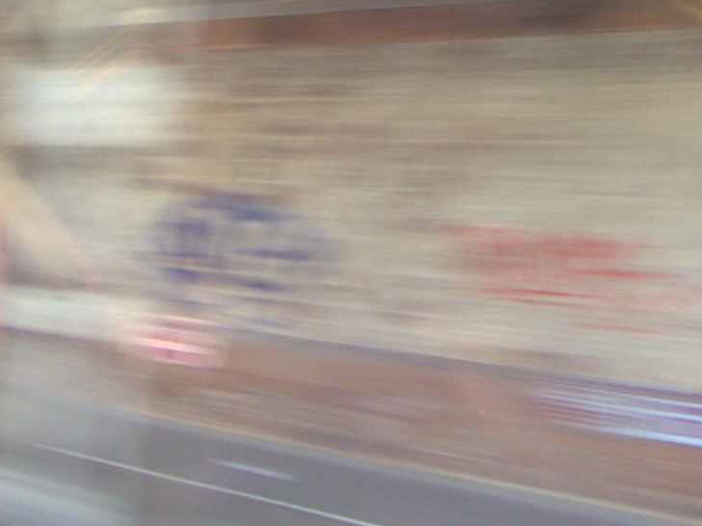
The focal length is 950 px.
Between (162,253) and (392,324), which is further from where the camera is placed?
(162,253)

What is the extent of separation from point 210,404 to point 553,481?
3495mm

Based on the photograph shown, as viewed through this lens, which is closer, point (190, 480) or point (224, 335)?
point (190, 480)

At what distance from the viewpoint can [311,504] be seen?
6619mm

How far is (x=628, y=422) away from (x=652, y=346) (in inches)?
25.3

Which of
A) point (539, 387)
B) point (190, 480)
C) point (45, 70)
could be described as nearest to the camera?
point (45, 70)

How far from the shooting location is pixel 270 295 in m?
9.65

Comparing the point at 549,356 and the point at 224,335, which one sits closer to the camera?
the point at 549,356

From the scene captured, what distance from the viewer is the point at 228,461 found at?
7970mm

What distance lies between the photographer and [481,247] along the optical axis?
8.83m

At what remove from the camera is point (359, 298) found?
925 cm

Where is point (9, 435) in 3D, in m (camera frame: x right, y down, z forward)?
(-1.06, 0.51, 2.81)

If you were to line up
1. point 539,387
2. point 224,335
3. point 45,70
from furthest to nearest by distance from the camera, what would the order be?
1. point 224,335
2. point 539,387
3. point 45,70

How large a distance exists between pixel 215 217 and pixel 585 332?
3945 millimetres

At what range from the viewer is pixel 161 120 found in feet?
34.2

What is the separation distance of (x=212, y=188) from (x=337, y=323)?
2.05 m

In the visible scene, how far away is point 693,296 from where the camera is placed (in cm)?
805

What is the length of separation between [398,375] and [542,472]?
4.99ft

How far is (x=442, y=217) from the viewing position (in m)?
8.98

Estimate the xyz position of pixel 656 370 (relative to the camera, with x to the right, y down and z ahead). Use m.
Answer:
(2.48, 0.86, 8.11)

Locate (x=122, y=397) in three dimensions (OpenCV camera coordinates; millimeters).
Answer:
(-2515, 1416, 10121)

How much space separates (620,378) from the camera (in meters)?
8.20

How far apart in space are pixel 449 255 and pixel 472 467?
1866mm
